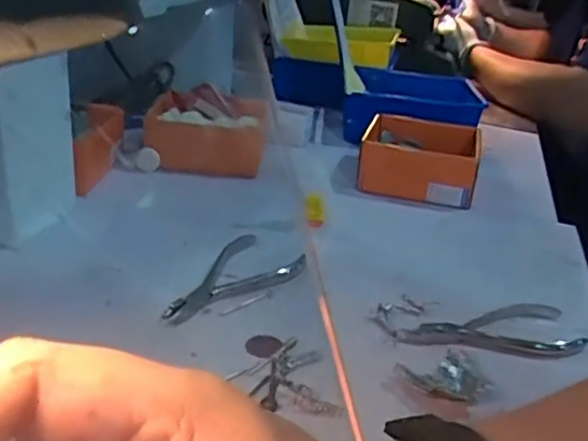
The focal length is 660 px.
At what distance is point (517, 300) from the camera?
1.599 ft

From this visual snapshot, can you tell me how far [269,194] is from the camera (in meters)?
0.638

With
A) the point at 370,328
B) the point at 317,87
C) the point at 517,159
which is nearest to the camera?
the point at 370,328

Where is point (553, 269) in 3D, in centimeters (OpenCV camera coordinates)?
(21.9, 4.1, 55.6)

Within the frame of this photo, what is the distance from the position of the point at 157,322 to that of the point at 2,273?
0.118 meters

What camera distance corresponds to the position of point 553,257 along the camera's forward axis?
22.78 inches

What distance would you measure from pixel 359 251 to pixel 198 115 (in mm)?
249

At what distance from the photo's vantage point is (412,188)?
0.672 m

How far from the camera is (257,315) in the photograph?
0.440m

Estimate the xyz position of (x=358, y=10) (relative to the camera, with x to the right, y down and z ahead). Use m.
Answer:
(0.111, -0.363, 1.128)

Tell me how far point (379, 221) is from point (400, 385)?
0.818ft

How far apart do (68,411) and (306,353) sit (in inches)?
11.17

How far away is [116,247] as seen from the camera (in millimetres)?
512

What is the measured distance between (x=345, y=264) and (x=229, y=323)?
13.8 centimetres

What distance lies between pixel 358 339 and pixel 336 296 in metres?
0.048

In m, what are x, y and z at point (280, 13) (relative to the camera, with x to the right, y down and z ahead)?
(-0.022, -0.329, 1.040)

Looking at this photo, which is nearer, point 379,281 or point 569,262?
point 379,281

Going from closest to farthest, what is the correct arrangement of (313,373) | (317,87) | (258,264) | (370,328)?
(313,373) < (370,328) < (258,264) < (317,87)

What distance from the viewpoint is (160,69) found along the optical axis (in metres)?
0.827

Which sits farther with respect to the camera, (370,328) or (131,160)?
(131,160)

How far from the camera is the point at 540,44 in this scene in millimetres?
1500

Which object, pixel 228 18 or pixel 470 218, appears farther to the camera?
pixel 228 18

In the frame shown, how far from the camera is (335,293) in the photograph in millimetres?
486
